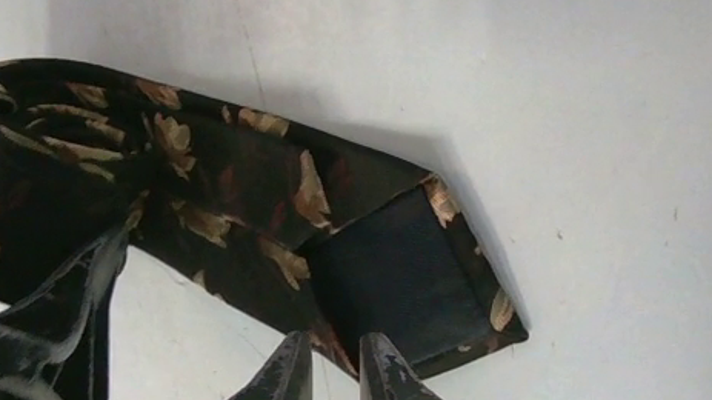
Q1. Please report the left/right offset of the fabric at x=256, y=200 from the gripper. I need it in cm. Round it.
A1. 3 cm left

Q2. Teleop check — nudging the hand 6.2 cm forward, would it still be short of the fabric at x=256, y=200? (Y/N)
A2. Y

